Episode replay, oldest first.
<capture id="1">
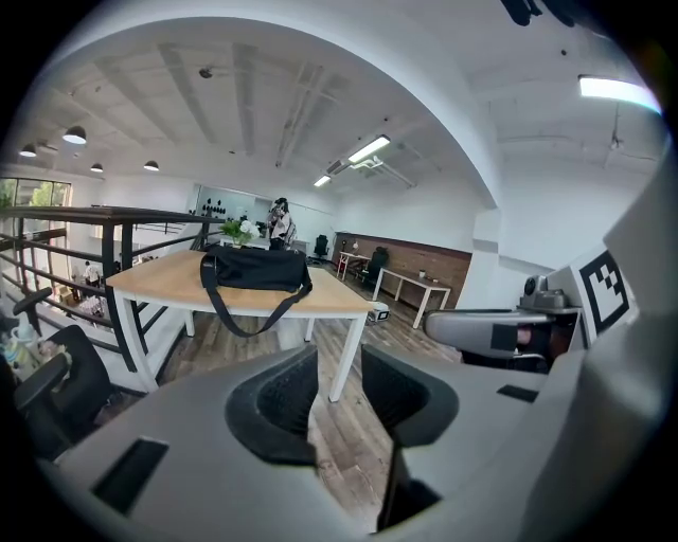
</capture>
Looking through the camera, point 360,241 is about 5.04 m away.
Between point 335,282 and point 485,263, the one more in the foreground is point 335,282.
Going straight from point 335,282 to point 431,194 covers 3.18 m.
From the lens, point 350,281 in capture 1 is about 4.33 m away.
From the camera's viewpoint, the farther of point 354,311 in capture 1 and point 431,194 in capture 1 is point 431,194 in capture 1.
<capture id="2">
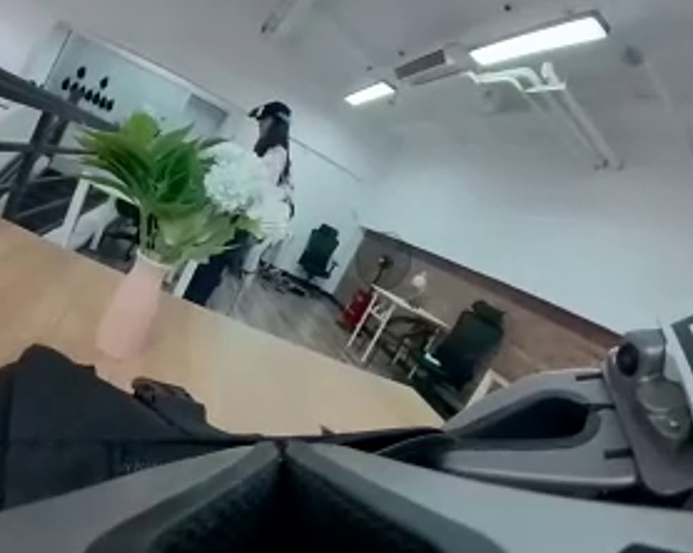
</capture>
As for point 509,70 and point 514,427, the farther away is point 509,70.
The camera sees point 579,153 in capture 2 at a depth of 3.19 m.
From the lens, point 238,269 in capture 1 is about 0.61 m away.
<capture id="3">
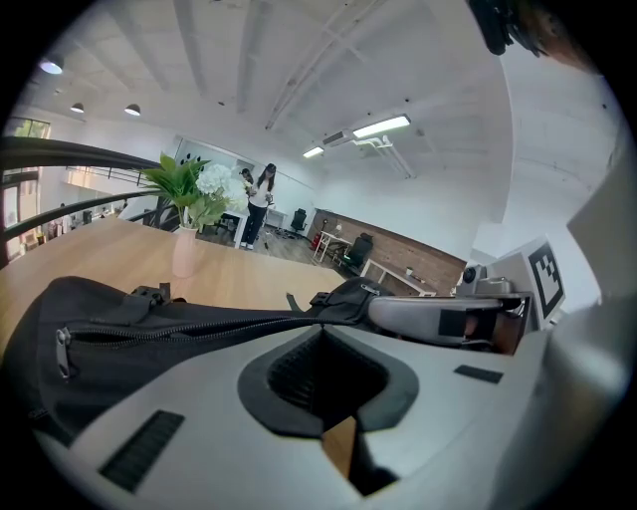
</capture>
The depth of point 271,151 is 4.70 m.
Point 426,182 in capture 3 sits 2.58 m from the camera.
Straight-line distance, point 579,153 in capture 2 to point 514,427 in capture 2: 3.80 m.
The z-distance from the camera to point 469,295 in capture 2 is 4.03 m.
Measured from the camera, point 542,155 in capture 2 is 3.77 m away.
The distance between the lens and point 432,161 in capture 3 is 2.42 m.
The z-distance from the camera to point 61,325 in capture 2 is 0.37 m.
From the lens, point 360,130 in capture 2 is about 5.95 m away.
